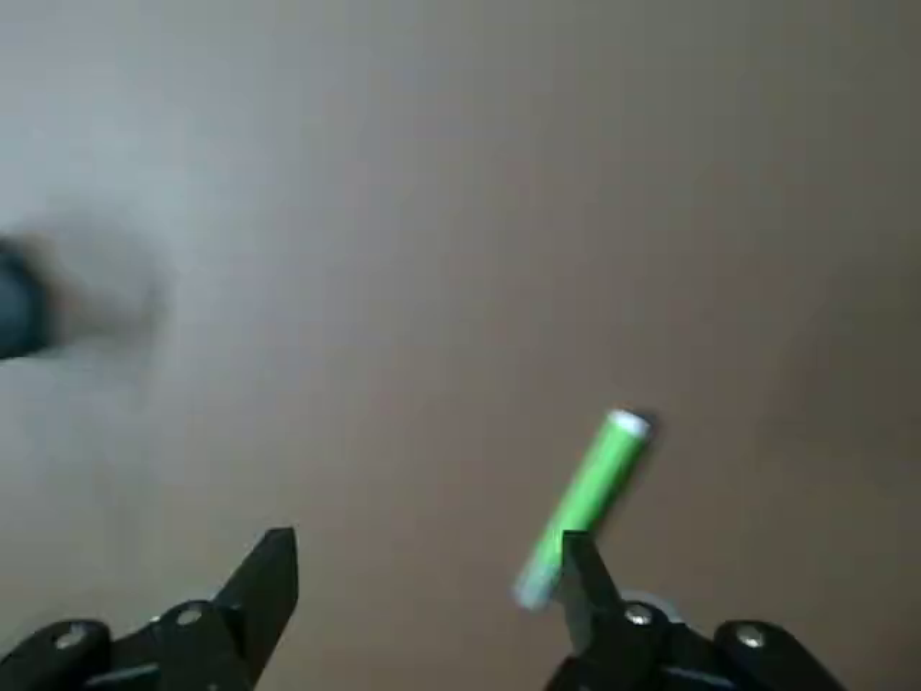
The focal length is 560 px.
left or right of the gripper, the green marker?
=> Right.
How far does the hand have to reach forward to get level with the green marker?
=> 5.5 inches.
